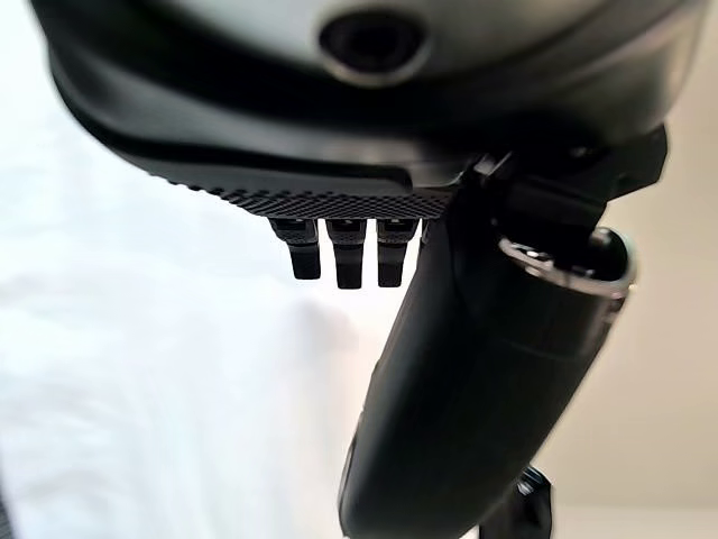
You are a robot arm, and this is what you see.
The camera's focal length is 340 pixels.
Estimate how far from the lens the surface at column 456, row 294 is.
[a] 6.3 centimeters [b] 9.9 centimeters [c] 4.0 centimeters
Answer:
[a] 6.3 centimeters
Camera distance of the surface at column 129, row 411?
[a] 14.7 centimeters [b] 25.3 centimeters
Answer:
[b] 25.3 centimeters
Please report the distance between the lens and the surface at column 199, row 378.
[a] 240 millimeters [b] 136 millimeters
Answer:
[a] 240 millimeters
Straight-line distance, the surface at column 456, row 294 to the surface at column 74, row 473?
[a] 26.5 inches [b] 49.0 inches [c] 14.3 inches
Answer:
[c] 14.3 inches
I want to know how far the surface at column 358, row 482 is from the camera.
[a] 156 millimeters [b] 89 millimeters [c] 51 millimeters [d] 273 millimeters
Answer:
[b] 89 millimeters
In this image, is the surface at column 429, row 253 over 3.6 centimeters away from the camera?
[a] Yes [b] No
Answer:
[a] Yes
